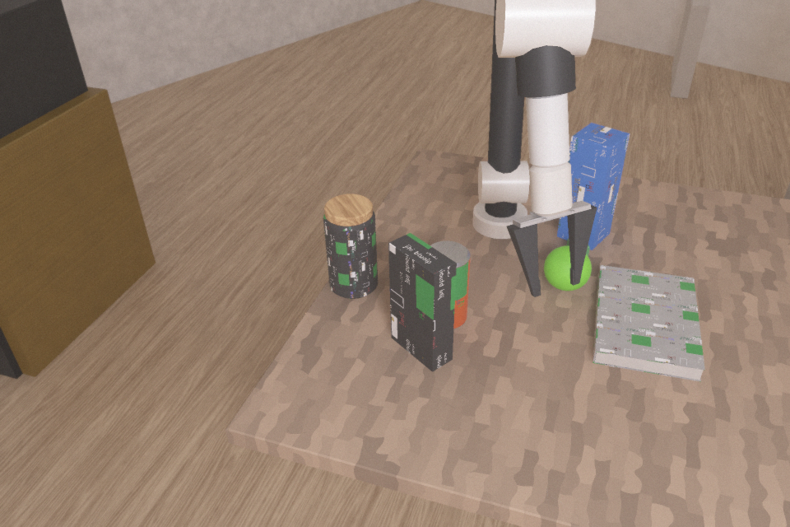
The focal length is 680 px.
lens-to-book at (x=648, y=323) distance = 0.983 m
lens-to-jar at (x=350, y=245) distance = 1.010 m
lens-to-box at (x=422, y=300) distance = 0.888 m
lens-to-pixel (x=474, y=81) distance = 3.950 m
